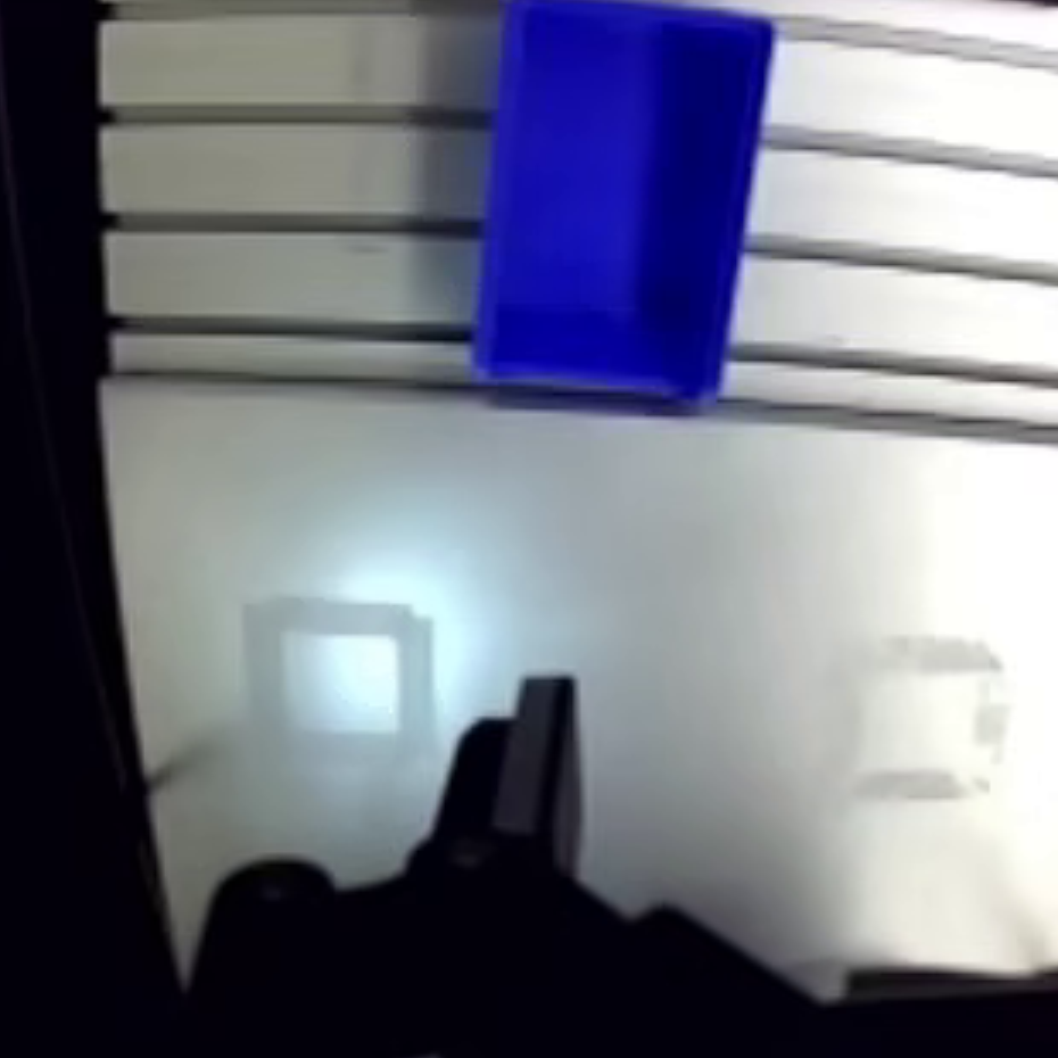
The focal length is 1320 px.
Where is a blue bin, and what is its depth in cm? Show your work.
Position in the image: (633, 80)
Edges: (601, 388), (641, 4)
Span in the image = sqrt((641 - 601)**2 + (388 - 4)**2) = 386 px
Physical span ~ 16.9 cm
Distance = focal length * physical span / span in the image = 1320 * 16.9 / 386 = 57.8 cm
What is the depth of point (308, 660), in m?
0.65
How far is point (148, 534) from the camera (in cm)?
61.6
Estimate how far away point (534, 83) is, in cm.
54.0
